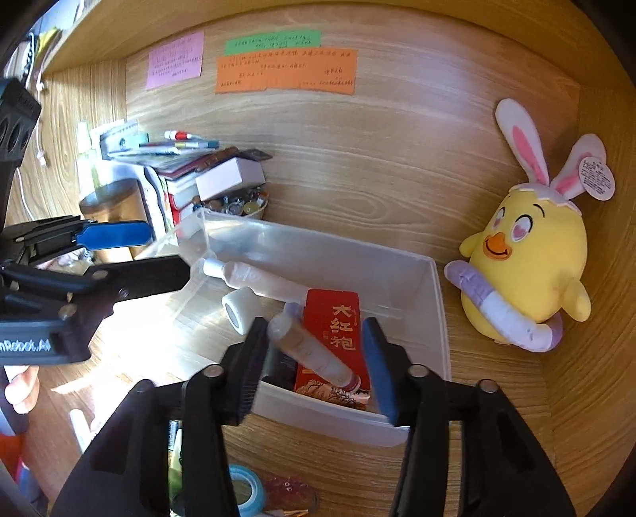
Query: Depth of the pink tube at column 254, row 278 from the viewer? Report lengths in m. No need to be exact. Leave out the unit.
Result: 0.26
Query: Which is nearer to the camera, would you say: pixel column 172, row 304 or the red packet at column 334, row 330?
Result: red packet at column 334, row 330
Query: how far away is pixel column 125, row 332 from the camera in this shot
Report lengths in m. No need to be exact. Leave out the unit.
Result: 0.20
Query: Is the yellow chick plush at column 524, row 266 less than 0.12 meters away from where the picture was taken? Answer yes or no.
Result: No
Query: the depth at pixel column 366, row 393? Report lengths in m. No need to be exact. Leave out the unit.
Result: 0.16
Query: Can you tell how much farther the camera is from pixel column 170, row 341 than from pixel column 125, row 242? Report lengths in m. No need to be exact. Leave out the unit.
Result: 0.07
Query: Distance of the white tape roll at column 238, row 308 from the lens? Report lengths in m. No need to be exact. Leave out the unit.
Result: 0.20
